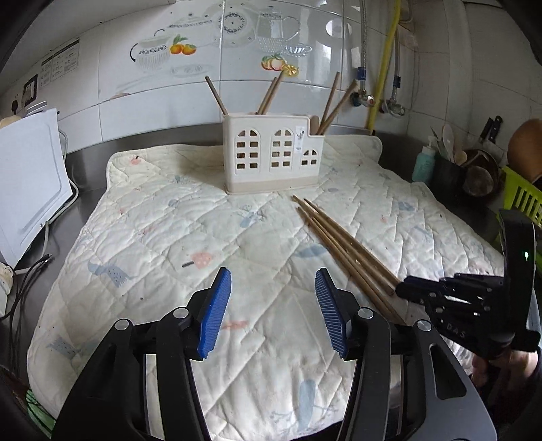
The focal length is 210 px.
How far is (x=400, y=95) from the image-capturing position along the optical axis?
1.725ft

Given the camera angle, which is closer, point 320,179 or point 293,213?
point 293,213

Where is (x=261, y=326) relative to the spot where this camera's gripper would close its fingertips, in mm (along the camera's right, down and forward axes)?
(-10, 59, 35)

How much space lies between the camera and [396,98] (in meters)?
0.525

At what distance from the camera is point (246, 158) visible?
0.348m

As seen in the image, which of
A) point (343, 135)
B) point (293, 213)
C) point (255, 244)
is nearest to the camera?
point (255, 244)

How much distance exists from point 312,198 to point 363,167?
301 millimetres

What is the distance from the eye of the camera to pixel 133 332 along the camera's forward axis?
6.1 cm

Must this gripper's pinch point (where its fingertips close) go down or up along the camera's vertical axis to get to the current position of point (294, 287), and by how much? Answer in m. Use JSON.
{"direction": "down", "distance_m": 0.035}

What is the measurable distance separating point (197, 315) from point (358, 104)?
0.644 metres

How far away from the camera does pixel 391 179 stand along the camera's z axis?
0.499 metres

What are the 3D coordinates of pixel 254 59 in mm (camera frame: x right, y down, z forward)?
(-46, -389, 397)

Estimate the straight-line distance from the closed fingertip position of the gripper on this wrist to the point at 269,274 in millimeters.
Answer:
93

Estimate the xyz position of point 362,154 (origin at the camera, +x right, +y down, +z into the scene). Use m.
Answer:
(0.276, -0.200, 0.583)

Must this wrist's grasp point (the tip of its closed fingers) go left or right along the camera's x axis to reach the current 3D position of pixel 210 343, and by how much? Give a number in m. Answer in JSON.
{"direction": "left", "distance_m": 0.026}

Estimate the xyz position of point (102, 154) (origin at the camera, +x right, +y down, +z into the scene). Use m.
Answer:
(-0.443, -0.169, 0.387)

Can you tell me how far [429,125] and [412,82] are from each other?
0.183 m

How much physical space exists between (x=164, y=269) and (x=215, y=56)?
0.469 meters

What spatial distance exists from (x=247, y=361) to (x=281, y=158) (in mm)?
320

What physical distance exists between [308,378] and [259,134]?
337 millimetres

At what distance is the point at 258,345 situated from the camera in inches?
5.89

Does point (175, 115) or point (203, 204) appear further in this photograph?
point (175, 115)

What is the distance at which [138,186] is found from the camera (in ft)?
1.308

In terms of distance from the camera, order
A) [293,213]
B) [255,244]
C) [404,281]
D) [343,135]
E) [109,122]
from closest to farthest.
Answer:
[404,281] < [255,244] < [293,213] < [109,122] < [343,135]

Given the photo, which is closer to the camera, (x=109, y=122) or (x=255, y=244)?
(x=255, y=244)

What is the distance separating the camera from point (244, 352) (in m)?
0.143

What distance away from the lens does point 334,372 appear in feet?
0.418
